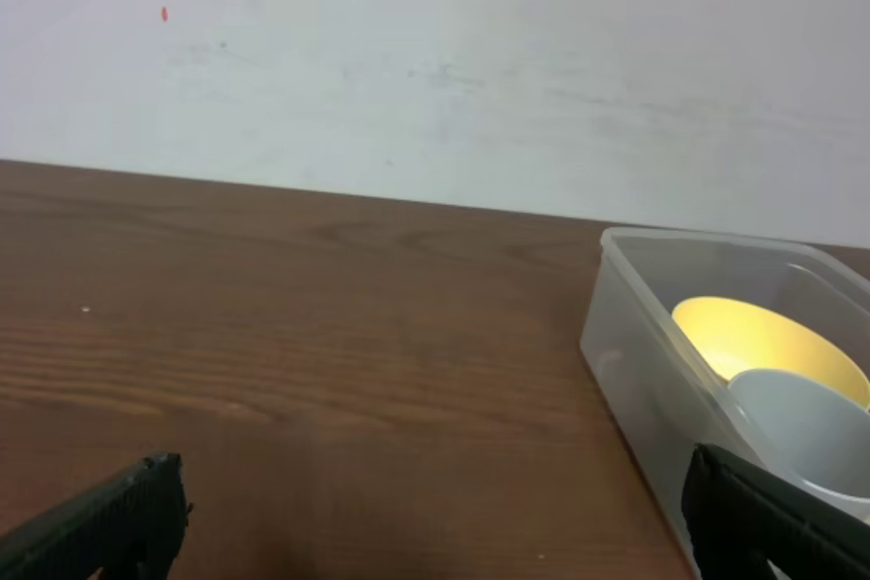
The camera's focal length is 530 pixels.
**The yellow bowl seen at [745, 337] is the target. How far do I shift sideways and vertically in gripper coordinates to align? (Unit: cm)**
right by 22.5 cm, down by 11.7 cm

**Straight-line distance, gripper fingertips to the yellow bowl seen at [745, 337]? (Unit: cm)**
35.1 cm

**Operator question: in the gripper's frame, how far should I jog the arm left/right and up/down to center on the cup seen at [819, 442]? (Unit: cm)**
right by 19.9 cm, down by 11.0 cm

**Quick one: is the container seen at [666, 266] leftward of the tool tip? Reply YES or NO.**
NO

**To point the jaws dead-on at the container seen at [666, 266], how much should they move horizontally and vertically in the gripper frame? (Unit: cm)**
right by 17.6 cm, down by 7.9 cm

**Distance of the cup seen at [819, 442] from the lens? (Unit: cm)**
26.0 cm

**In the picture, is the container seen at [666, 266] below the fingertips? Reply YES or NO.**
NO

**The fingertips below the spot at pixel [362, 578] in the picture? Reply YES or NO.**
NO

